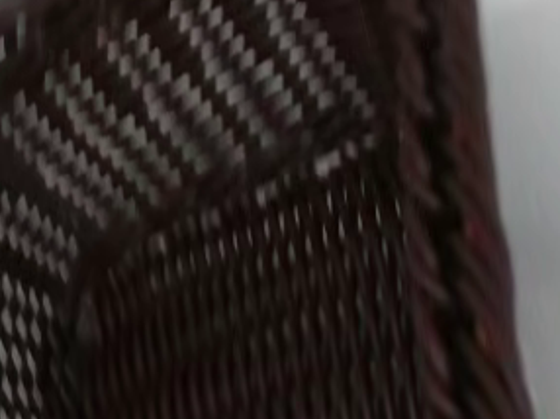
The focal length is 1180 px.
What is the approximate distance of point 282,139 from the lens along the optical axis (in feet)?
1.19

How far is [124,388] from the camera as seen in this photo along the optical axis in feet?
1.15

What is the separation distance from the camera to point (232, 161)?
1.205ft

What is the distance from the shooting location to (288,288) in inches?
13.55

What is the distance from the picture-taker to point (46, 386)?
35.5 centimetres

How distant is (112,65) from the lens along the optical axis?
1.113 ft

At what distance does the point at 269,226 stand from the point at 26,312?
0.261 ft

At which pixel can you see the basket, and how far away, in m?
(190, 363), 0.345 m

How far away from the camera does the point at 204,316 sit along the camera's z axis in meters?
0.35

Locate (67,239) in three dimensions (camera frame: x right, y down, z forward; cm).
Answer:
(-6.8, 1.0, 37.7)

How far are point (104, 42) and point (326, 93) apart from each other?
0.07m

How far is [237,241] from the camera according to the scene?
1.186ft

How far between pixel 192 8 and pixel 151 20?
0.039 ft

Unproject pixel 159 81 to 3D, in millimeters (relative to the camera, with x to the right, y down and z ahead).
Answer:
(-35, -38, 345)

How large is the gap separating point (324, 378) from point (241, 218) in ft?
0.21
